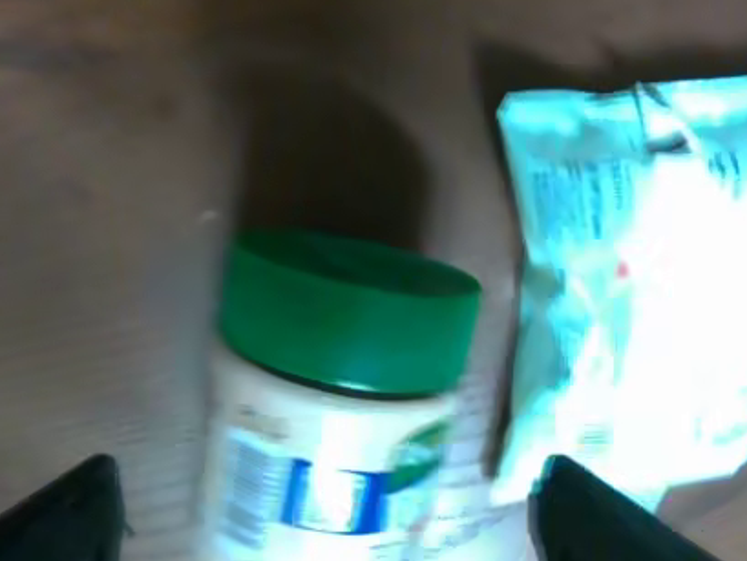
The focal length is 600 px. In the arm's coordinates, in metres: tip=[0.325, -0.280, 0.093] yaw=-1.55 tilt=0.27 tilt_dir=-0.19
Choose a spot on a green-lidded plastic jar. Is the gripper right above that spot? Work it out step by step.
Green-lidded plastic jar: pixel (347, 313)
Going straight down, the gripper lands at: (312, 399)
Gap right in the image ~ 0.008 m
Gap up in the image ~ 0.020 m
Image right, in the arm's axes = (cos(yaw), sin(yaw)) = (cos(-1.55), sin(-1.55)) = (0.021, -1.000)
Image up, in the arm's axes = (-sin(yaw), cos(yaw)) = (1.000, 0.021)
Move = gap right * image right + gap up * image up = 0.008 * (0.021, -1.000) + 0.020 * (1.000, 0.021) = (0.020, -0.008) m
Goal = tip + move = (0.325, -0.280) + (0.020, -0.008) = (0.345, -0.288) m
Distance to move = sqrt(0.020**2 + (-0.008)**2) = 0.022 m
Lined up (within 0.02 m)? 0.022 >= 0.02, so no
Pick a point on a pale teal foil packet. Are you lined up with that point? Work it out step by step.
Pale teal foil packet: pixel (652, 165)
Going straight down, the gripper lands at: (312, 399)
Gap right in the image ~ 0.091 m
Gap up in the image ~ 0.051 m
Image right, in the arm's axes = (cos(yaw), sin(yaw)) = (cos(-1.55), sin(-1.55)) = (0.021, -1.000)
Image up, in the arm's axes = (-sin(yaw), cos(yaw)) = (1.000, 0.021)
Move = gap right * image right + gap up * image up = 0.091 * (0.021, -1.000) + 0.051 * (1.000, 0.021) = (0.053, -0.090) m
Goal = tip + move = (0.325, -0.280) + (0.053, -0.090) = (0.378, -0.370) m
Distance to move = sqrt(0.053**2 + (-0.090)**2) = 0.104 m
Lined up (within 0.02 m)? 0.104 >= 0.02, so no
